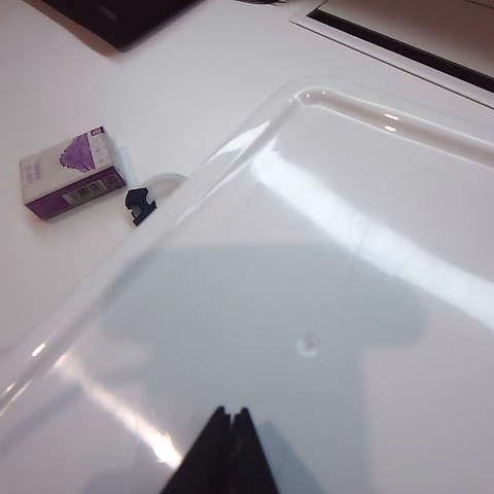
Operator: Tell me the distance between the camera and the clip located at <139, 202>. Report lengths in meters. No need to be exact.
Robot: 0.34 meters
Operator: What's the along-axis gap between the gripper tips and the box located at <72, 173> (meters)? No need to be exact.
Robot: 0.27 meters
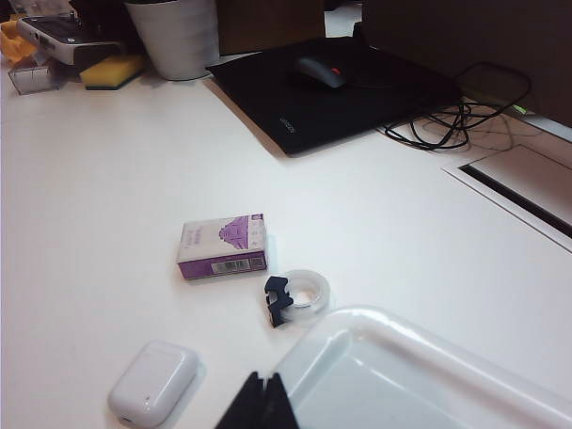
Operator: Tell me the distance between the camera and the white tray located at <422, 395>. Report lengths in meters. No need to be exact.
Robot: 0.27 meters
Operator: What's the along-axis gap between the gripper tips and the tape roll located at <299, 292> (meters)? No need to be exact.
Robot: 0.20 meters
